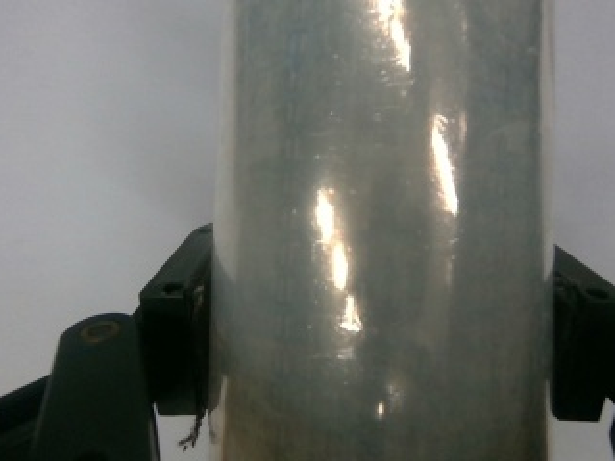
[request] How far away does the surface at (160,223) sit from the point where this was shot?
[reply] About 17 centimeters.
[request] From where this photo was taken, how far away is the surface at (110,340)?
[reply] About 7 centimeters.
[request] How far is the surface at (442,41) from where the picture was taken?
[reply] About 6 centimeters.
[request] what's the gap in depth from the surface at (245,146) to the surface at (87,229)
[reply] About 10 centimeters.
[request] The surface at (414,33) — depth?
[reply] About 6 centimeters.
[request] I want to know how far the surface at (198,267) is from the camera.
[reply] About 8 centimeters.
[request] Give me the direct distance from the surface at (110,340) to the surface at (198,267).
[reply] About 2 centimeters.
